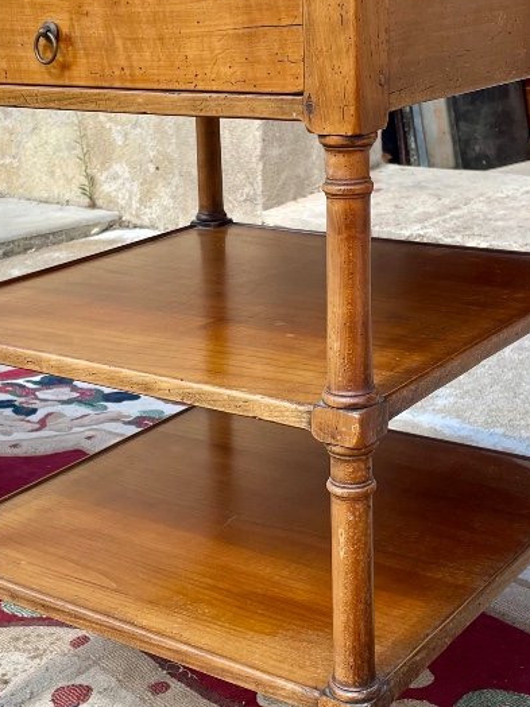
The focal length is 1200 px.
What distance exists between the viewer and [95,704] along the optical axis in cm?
144

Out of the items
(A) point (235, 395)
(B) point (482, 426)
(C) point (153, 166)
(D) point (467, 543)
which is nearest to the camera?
(A) point (235, 395)

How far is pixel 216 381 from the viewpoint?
1069 mm

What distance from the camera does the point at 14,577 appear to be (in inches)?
49.7

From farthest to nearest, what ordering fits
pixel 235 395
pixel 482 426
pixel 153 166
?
pixel 153 166 > pixel 482 426 > pixel 235 395

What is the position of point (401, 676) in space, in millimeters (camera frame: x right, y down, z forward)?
(120, 287, 1067)

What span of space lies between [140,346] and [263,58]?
0.38 meters

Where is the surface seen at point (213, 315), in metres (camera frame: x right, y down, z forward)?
(-0.06, -0.04, 1.32)

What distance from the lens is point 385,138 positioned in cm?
417

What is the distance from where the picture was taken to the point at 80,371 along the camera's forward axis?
113cm

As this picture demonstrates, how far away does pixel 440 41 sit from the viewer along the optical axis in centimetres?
97

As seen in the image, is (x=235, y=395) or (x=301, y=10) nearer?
(x=301, y=10)

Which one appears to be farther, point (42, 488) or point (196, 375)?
point (42, 488)

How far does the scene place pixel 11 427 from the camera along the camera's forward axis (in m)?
2.30

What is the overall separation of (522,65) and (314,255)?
0.55 metres

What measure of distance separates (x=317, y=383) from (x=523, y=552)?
0.35 m

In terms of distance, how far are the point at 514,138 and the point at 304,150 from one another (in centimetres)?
158

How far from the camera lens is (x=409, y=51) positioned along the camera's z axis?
0.93 m

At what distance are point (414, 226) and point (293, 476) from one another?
1.73m

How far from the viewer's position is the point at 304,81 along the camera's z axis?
89cm

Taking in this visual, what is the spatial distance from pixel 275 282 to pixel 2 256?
6.87ft

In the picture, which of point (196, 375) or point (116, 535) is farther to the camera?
point (116, 535)

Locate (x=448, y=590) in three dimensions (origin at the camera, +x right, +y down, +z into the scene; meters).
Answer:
(0.18, 0.24, 1.20)
